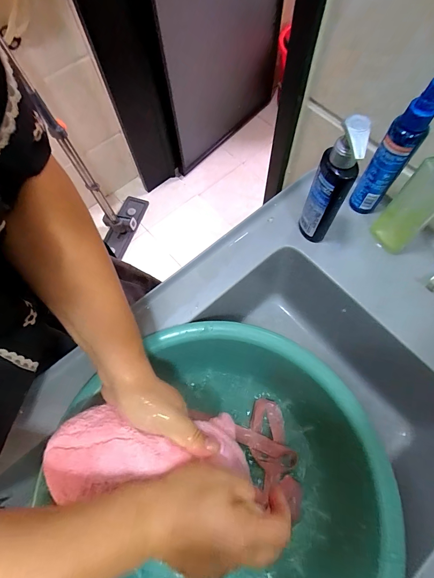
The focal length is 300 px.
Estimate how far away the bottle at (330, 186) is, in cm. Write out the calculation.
Opposite edges: (360, 114), (310, 241)
True size ≈ 15.1 cm
Apparent size = √((360 - 310)² + (241 - 114)²) = 136 px
Distance = focal length · true size / apparent size = 300 · 15.1 / 136 = 33.3 cm
